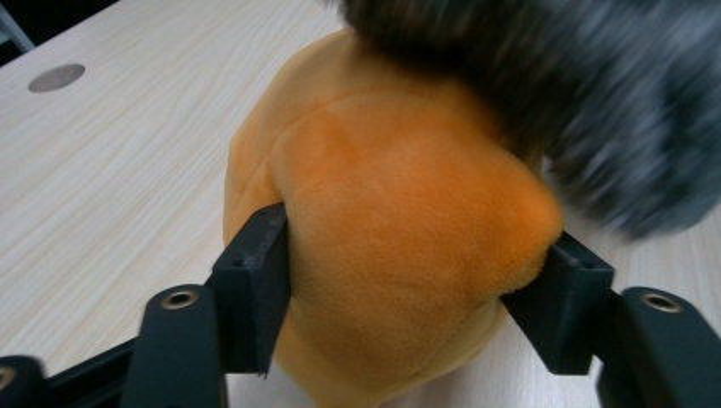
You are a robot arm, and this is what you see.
I need to know which of the surface at x=340, y=50 and the surface at x=191, y=257 is farther from the camera. The surface at x=191, y=257.
Tell me the distance from the viewpoint to the surface at x=216, y=160. I need it in cm. About 24.6 cm.
Which is farther out, the surface at x=709, y=230 or the surface at x=512, y=38? The surface at x=709, y=230.
Give the 3D distance separating the surface at x=145, y=19 and the surface at x=340, y=50. I need it in cm. About 43.9 cm.
whether the surface at x=145, y=19 is farther from the viewer than the surface at x=33, y=119 Yes.
Using depth, how far is the surface at x=191, y=257 from the surface at x=216, y=160? I need it in cm. About 7.6 cm.
I need the actual distance from the surface at x=512, y=38 to the surface at x=33, y=119, not the on-screen one. I need it in cm. About 37.9 cm.
